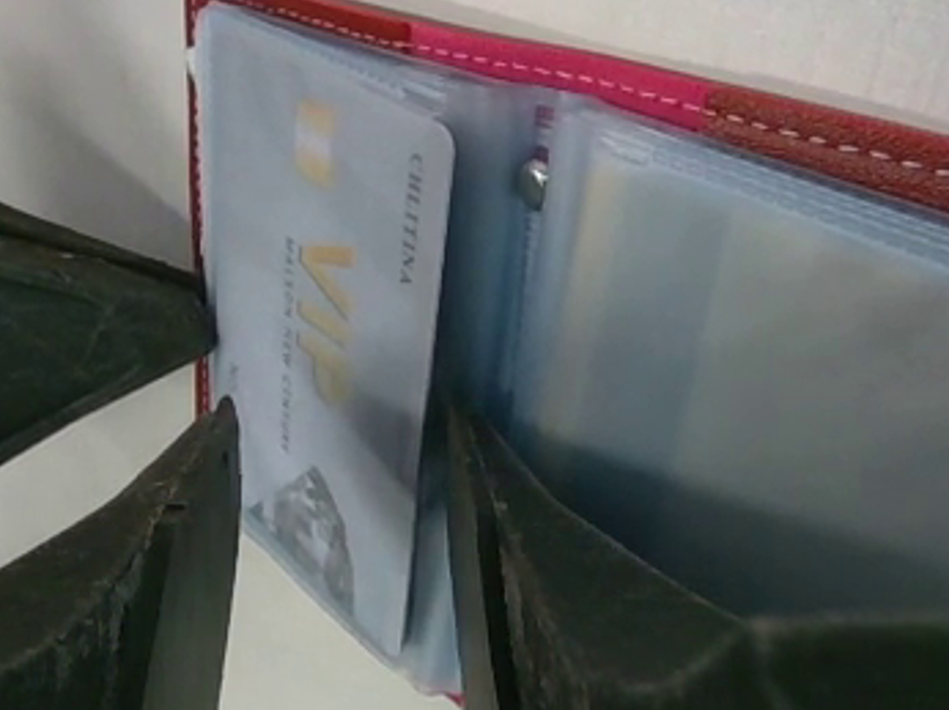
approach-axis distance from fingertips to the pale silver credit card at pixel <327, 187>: 2.9 centimetres
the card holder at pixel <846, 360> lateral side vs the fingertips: right
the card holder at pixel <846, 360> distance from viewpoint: 10.9 centimetres
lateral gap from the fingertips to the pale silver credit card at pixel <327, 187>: 0.2 centimetres to the left
